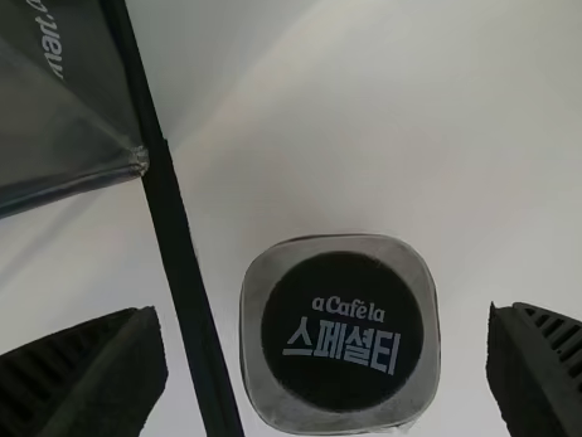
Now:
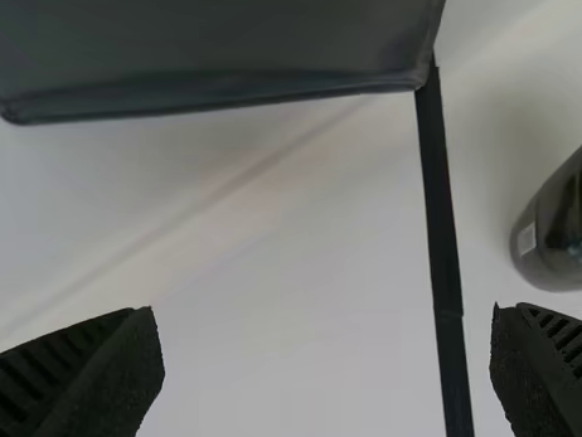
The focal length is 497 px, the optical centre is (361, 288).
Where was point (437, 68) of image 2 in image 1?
[166, 142]
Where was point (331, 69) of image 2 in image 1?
[14, 180]
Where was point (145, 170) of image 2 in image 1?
out of view
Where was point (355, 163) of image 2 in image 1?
[86, 279]
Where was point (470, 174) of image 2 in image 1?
[226, 264]
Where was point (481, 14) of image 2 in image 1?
[211, 62]
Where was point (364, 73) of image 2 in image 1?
[65, 173]
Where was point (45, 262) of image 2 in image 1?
out of view
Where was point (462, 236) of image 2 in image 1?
[228, 342]
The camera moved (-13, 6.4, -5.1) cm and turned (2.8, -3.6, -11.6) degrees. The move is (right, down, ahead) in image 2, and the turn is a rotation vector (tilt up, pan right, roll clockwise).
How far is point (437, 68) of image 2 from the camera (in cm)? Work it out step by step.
In image 1: (166, 142)
Lens distortion: small
Without the rotation = (166, 142) rotated by (-2.8, 3.6, 11.6) degrees = (233, 139)
Shift in x = 233 - 437 = -204 px
Pixels from centre = 233 - 361 = -128 px
Depth = (focal length · move right - pixels from centre · move ahead) / shift = (497 · (-13) - (-128) · (-5.1)) / (-204) = (-6461 - 652.8) / (-204) = -7113.8 / (-204) = 34.9 cm
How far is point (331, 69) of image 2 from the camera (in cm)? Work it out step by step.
In image 1: (14, 180)
Lens distortion: small
Without the rotation = (14, 180) rotated by (-2.8, 3.6, 11.6) degrees = (87, 148)
Shift in x = 87 - 331 = -244 px
Pixels from centre = 87 - 361 = -274 px
Depth = (focal length · move right - pixels from centre · move ahead) / shift = (497 · (-13) - (-274) · (-5.1)) / (-244) = (-6461 - 1397.4) / (-244) = -7858.4 / (-244) = 32.2 cm
